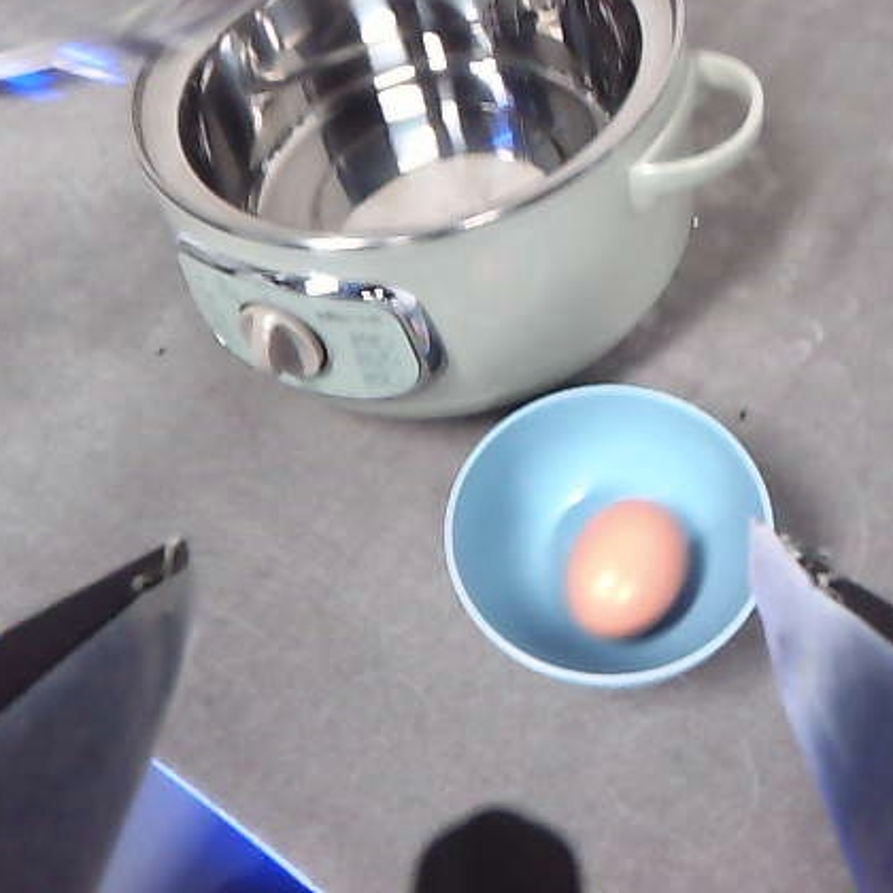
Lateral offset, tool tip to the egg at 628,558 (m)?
Probably 0.056 m to the right.

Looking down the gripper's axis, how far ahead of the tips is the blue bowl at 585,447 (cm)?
24.6 cm ahead.

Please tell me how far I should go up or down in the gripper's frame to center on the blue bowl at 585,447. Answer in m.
The gripper should go 0.098 m down.

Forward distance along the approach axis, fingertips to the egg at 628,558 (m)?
Around 0.199 m to go.

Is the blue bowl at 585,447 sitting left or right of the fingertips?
Easy: right.

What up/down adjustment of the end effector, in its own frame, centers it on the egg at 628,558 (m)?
It's 0.122 m down in the gripper's frame.

